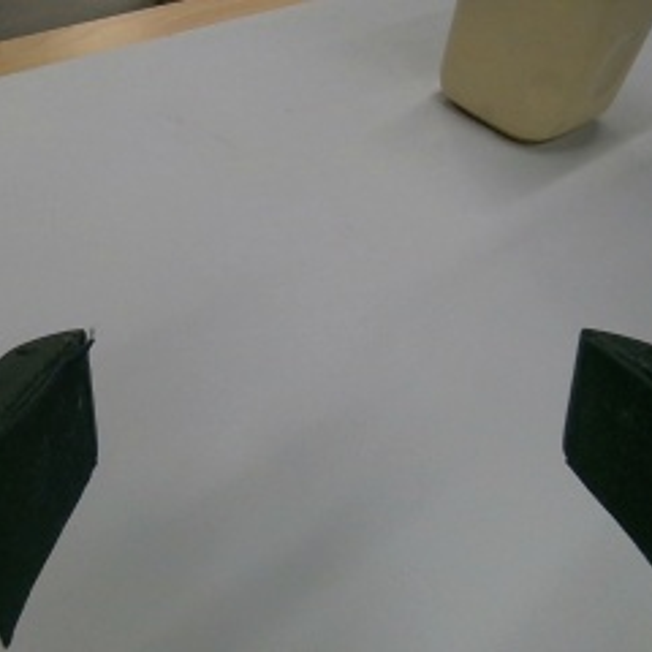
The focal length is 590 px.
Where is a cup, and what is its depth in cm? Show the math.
Pixel: (544, 63)
Endpoints: (441, 71), (628, 71)
Size in the image = 628 − 441 = 187 px
Physical size ≈ 9.6 cm
Depth = focal length × physical size ÷ size in the image = 590 × 9.6 ÷ 187 = 30.3 cm
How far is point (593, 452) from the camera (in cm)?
9.1
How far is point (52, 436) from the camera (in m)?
0.081
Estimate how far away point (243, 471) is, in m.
0.188
